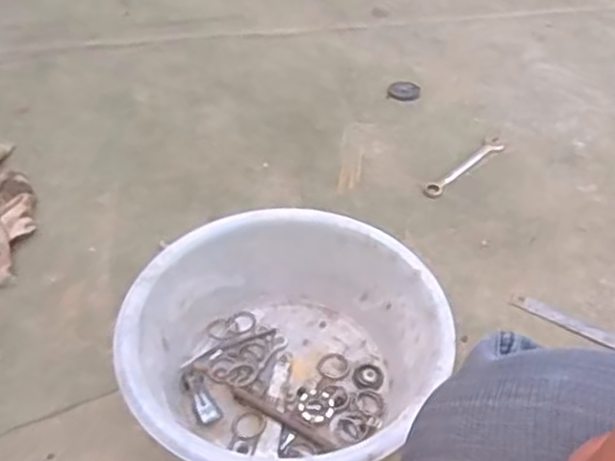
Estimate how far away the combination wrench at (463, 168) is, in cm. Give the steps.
Edges: (425, 195), (499, 142)
True size parallel to the image plane ≈ 14.2 cm
Size in pixels = √((499 - 425)² + (195 - 142)²) = 91 px
Focal length ≈ 730 px
Distance from the camera = focal length × true size / size in pixels = 730 × 14.2 / 91 = 113.9 cm
